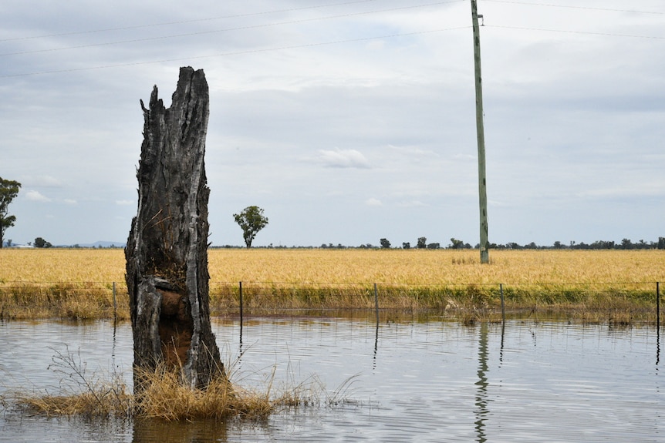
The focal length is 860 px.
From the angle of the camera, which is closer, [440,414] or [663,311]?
[440,414]

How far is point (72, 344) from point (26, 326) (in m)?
4.77

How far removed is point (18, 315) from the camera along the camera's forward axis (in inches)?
1054

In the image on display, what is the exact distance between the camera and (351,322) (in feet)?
83.3

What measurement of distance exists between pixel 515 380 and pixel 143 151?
7.63 m

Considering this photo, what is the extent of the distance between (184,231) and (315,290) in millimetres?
17411

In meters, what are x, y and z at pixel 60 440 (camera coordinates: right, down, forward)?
(-3.31, 2.67, 10.50)

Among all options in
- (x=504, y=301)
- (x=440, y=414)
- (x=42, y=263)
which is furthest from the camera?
(x=42, y=263)

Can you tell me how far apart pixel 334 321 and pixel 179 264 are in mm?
13361

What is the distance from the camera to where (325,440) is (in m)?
10.6

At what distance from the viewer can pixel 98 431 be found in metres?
11.0

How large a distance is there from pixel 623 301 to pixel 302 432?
21.2m

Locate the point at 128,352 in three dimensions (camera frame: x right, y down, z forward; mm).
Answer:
(-4363, 2804, 18438)

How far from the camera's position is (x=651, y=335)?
22.6 metres

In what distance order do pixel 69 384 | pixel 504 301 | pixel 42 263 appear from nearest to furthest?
pixel 69 384, pixel 504 301, pixel 42 263

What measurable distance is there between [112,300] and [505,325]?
507 inches

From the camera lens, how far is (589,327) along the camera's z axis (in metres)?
24.6

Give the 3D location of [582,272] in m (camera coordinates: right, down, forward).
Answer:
(10.82, 2.20, 37.28)

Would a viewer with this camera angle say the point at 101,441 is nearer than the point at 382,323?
Yes

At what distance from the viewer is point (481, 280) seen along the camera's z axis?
32.1m

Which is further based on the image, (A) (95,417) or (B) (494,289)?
(B) (494,289)

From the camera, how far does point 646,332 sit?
23.4 meters

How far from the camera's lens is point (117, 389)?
1230cm
